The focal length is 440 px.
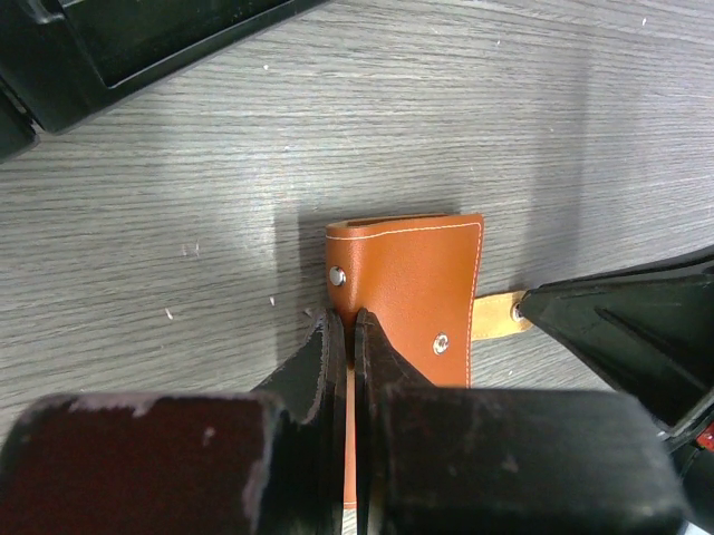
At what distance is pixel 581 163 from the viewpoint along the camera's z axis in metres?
0.23

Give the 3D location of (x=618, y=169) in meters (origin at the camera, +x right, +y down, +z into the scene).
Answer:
(0.150, -0.057, 0.250)

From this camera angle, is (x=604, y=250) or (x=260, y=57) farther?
(x=604, y=250)

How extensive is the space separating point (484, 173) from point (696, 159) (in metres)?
0.20

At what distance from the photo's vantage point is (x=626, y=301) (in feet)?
0.59

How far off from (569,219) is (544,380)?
3.69 inches

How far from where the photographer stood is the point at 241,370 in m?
0.16

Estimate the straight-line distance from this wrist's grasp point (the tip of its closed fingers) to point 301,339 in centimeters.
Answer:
2.6

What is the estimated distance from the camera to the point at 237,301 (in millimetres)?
150

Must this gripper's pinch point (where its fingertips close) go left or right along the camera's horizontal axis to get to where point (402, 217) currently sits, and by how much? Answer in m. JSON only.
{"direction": "right", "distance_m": 0.021}

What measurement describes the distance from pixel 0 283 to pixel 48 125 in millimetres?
54

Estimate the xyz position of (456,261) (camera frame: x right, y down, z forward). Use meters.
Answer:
(0.039, -0.003, 0.175)

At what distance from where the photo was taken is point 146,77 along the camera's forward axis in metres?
0.10

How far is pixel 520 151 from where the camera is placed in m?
0.21

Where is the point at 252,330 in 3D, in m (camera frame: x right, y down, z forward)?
(-0.037, 0.021, 0.155)

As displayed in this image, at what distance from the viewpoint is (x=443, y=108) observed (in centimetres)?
17.9

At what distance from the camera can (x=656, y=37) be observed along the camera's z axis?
0.800ft

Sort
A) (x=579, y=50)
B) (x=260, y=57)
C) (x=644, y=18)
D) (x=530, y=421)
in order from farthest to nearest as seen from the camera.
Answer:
(x=644, y=18), (x=579, y=50), (x=260, y=57), (x=530, y=421)

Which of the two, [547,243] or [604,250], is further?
[604,250]

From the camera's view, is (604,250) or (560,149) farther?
(604,250)

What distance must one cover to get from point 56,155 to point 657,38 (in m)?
0.30

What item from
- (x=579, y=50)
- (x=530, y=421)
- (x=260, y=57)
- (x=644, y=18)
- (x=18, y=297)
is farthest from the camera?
(x=644, y=18)

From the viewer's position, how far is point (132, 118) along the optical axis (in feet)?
0.41

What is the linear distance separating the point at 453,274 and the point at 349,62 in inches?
3.47

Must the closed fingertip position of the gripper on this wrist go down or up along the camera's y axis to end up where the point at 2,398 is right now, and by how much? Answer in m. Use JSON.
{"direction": "down", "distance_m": 0.018}

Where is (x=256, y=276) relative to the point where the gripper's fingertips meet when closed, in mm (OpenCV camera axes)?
(-32, -16, 3)

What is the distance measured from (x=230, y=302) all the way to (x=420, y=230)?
71 mm
